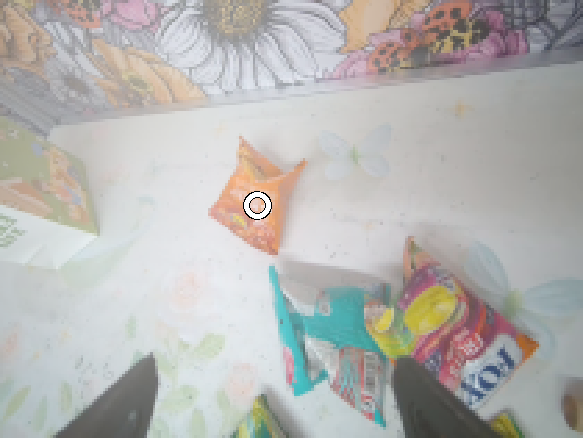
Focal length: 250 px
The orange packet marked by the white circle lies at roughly 33 centimetres from the camera.
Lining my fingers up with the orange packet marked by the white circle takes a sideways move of 2 centimetres left.
